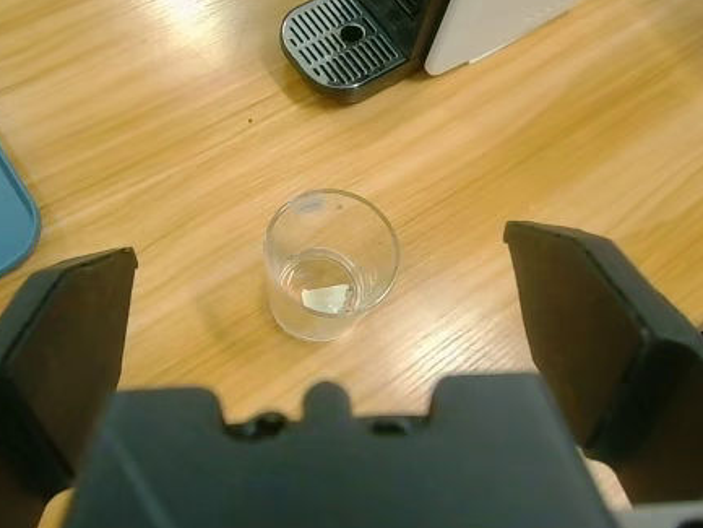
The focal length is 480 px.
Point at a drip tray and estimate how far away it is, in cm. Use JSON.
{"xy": [335, 41], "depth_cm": 36.3}
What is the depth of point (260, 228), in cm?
33.9
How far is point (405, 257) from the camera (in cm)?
34.2
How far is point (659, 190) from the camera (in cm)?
38.0
